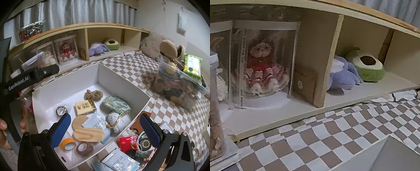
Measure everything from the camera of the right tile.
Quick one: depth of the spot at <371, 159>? Its depth is about 30.9 centimeters.
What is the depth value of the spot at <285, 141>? 41.6 centimeters from the camera.
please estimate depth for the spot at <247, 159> The spot at <247, 159> sits about 35.4 centimeters away.
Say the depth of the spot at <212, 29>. About 33.9 centimeters from the camera.
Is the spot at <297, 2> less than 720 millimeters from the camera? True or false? True.
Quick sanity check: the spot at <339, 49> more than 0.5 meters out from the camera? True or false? True.
